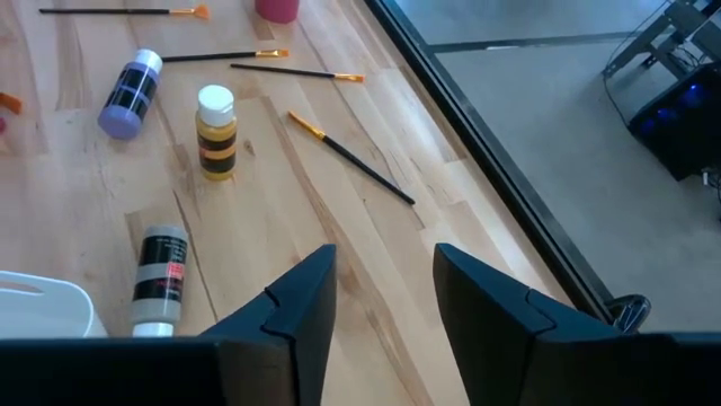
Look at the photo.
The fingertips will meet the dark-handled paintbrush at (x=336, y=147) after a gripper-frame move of 3.7 centimeters left, 3.7 centimeters down and 32.3 centimeters forward.
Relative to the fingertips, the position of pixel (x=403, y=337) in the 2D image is lower.
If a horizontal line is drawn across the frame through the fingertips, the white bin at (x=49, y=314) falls below it.
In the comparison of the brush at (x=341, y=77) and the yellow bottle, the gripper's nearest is the yellow bottle.
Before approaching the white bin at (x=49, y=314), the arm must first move 22.4 centimeters left and 10.6 centimeters down.
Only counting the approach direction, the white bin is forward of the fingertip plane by 11.0 centimeters.
